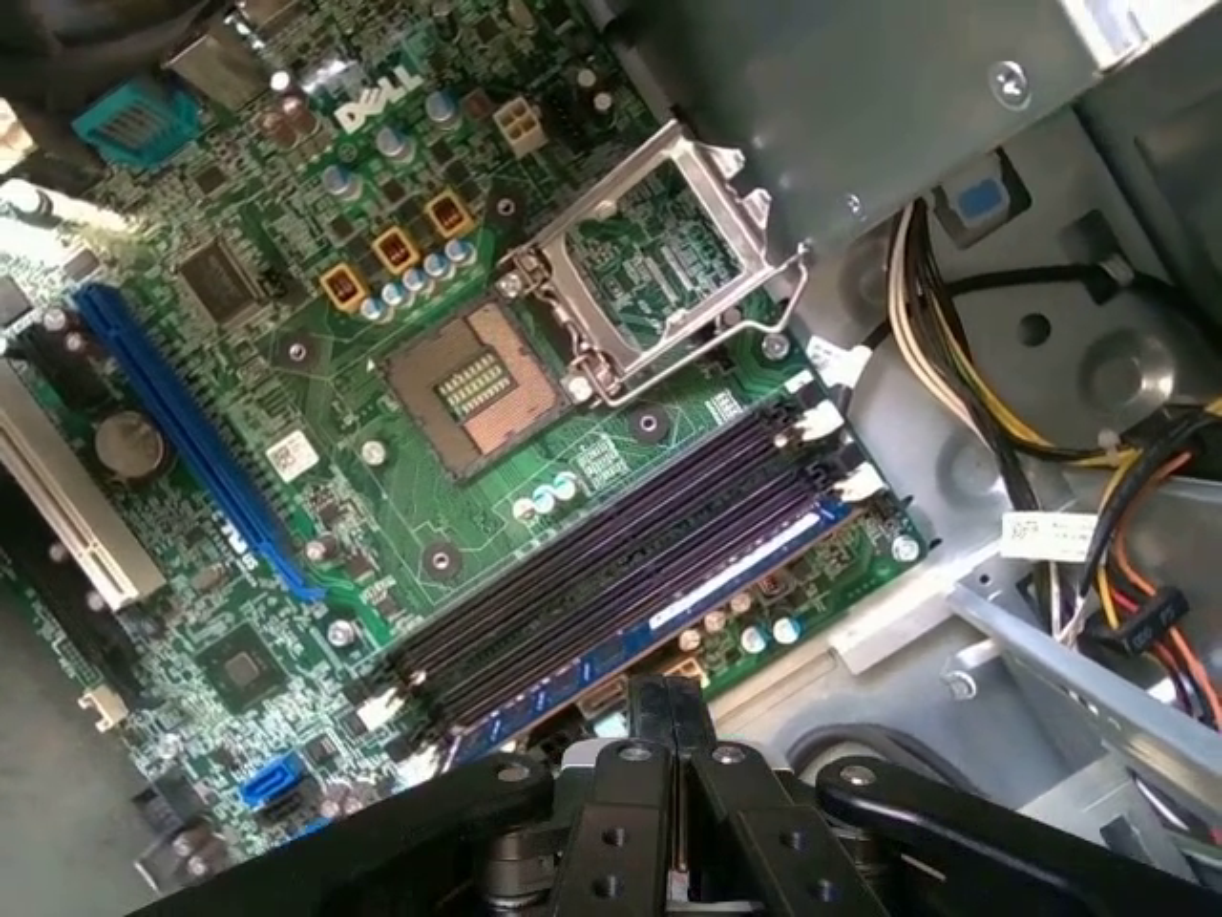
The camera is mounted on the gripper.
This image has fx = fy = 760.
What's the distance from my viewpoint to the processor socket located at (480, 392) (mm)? 223 millimetres
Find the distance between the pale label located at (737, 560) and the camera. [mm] 209 millimetres
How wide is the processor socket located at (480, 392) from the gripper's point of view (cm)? 4.0 centimetres
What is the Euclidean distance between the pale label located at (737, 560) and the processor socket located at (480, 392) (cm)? 8.9 centimetres
